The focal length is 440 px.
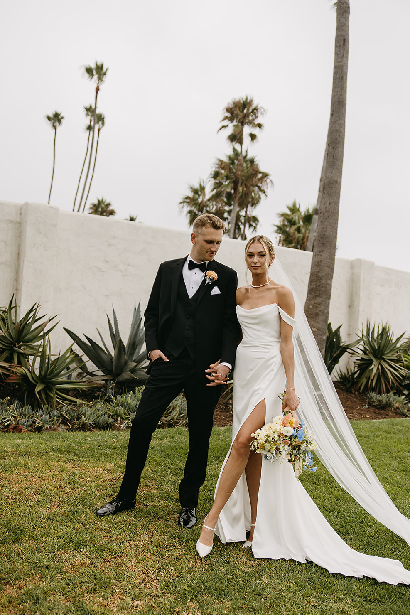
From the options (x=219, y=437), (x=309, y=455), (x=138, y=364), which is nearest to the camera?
(x=309, y=455)

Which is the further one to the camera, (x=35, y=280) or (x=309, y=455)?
(x=35, y=280)

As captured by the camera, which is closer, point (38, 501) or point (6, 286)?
point (38, 501)

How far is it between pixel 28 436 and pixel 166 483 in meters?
1.92

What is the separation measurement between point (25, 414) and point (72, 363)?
1.42 meters

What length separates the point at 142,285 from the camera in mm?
8285

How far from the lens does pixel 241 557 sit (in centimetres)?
297

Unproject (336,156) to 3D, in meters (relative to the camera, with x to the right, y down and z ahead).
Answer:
(2.39, -2.75, 8.00)

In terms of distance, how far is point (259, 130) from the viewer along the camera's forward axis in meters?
23.5

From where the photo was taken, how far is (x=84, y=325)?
780 cm

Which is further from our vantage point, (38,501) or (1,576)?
(38,501)

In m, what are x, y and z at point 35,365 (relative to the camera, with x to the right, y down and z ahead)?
(-2.68, 0.91, 6.92)

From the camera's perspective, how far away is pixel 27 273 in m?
7.17

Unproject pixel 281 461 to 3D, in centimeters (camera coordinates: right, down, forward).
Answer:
(53, 107, 306)

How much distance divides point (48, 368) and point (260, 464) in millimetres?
3693

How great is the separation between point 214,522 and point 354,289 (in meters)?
8.82

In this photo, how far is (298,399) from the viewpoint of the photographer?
10.6ft

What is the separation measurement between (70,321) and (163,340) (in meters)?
4.63

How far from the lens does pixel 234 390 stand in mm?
3468

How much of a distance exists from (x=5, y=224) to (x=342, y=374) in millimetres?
7389

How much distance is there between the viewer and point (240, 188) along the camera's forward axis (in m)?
23.5

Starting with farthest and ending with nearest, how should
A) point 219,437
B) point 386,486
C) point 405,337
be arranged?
point 405,337, point 219,437, point 386,486

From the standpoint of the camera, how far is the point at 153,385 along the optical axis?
3.35 metres
